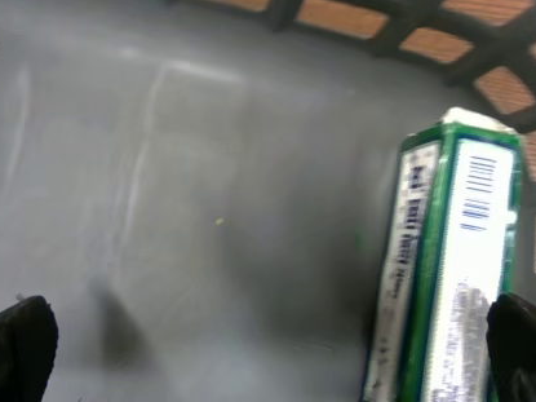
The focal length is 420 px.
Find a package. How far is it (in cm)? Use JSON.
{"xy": [448, 255], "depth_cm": 11.6}
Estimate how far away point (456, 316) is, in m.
0.114
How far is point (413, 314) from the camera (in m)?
0.118
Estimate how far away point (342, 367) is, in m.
0.136
